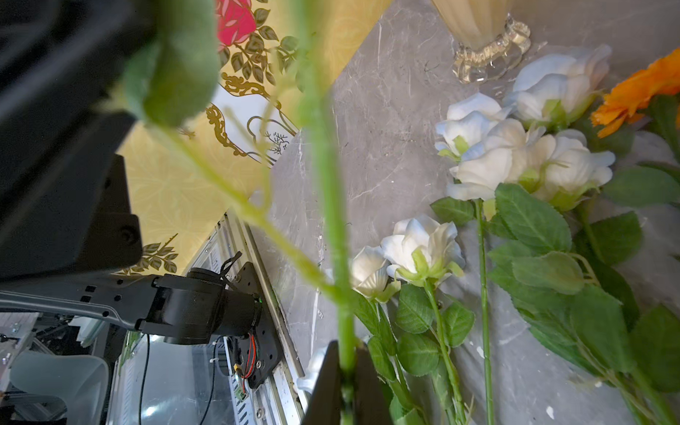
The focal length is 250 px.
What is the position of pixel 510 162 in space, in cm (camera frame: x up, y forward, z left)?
(3.3, 17.3, -12.0)

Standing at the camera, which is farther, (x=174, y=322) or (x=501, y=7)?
(x=174, y=322)

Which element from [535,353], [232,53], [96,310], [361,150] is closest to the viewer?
[535,353]

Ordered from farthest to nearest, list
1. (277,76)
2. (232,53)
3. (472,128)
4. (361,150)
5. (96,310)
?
1. (277,76)
2. (232,53)
3. (361,150)
4. (96,310)
5. (472,128)

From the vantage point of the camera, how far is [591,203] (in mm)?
211

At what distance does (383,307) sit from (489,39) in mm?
324

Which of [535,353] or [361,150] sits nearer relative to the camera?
[535,353]

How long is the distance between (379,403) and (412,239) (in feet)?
0.620

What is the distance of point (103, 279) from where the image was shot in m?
0.304

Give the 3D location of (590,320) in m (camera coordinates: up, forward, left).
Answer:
(-0.068, 0.163, -0.167)

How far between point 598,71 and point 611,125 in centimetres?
4.5

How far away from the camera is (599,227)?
0.204 metres

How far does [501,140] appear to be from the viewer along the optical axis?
181mm

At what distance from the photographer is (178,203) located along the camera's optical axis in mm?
576

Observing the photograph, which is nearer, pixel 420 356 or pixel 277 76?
pixel 420 356

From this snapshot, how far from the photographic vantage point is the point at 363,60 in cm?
52.5

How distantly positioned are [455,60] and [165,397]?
76.4cm

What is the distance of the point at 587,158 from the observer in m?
0.185

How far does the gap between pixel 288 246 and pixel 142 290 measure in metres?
0.196

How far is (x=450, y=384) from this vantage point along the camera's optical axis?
0.212 meters

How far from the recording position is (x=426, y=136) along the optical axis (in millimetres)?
349

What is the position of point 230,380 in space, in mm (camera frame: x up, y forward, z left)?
(-248, 395, 173)

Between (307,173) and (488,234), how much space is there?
0.333m
